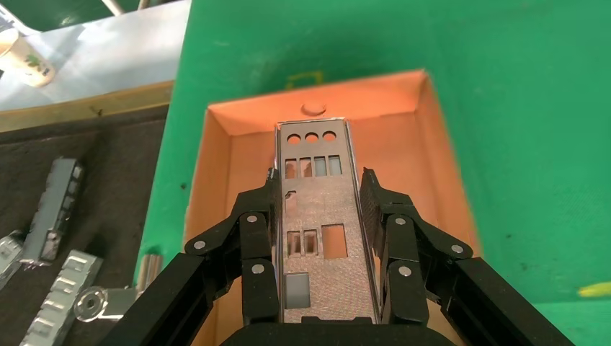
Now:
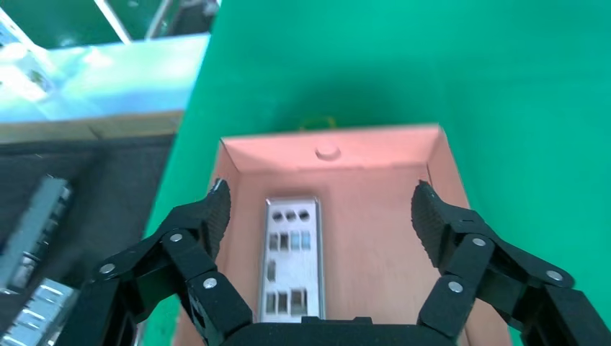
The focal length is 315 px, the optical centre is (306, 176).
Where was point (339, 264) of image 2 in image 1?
hidden
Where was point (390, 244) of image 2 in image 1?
hidden
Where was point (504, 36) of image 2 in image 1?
out of view
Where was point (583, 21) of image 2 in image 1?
out of view
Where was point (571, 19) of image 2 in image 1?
out of view
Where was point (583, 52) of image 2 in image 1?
out of view
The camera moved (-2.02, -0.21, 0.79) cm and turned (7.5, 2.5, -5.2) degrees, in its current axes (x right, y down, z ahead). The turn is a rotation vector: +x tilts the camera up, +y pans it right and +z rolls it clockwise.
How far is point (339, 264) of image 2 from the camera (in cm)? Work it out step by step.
In image 1: hidden, so can't triangulate
Estimated depth ≈ 25.4 cm
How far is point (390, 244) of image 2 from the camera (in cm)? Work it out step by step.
In image 1: hidden, so can't triangulate
Estimated depth ≈ 25.8 cm
